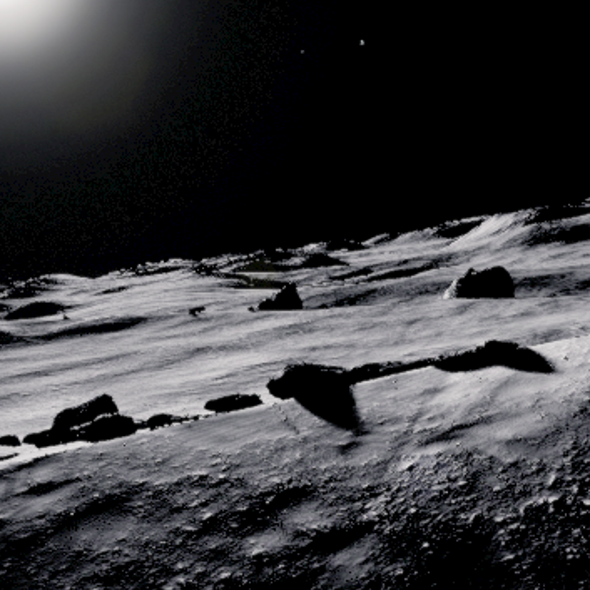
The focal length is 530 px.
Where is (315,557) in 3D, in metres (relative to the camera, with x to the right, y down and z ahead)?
(0.18, 2.42, 4.67)

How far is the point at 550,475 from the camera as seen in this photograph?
5015mm

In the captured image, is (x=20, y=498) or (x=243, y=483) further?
(x=20, y=498)

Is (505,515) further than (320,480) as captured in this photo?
No

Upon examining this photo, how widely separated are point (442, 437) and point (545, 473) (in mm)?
1593

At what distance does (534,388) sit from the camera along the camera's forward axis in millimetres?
7129

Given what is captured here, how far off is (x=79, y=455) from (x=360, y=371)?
5.09 m

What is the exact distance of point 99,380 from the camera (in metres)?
66.3

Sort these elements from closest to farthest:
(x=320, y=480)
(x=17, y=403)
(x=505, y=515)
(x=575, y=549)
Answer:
(x=575, y=549)
(x=505, y=515)
(x=320, y=480)
(x=17, y=403)

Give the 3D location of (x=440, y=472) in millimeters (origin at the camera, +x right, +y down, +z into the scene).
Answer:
(1591, 1938, 5569)

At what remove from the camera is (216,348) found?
79512 mm

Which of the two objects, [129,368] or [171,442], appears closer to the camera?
[171,442]

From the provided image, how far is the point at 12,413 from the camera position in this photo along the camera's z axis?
173 ft

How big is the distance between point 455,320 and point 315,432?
71.8 meters

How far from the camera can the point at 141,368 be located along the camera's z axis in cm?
7079

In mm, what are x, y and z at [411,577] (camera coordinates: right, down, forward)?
(973, 2355, 4158)

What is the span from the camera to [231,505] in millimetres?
5796

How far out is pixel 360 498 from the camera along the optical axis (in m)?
5.56

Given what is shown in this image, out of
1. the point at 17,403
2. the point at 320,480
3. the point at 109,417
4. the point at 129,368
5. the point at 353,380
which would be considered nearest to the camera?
the point at 320,480

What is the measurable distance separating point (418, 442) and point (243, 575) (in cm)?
293

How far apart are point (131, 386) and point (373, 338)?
30.3 m

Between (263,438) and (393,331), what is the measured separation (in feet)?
220

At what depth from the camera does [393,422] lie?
7.45 metres
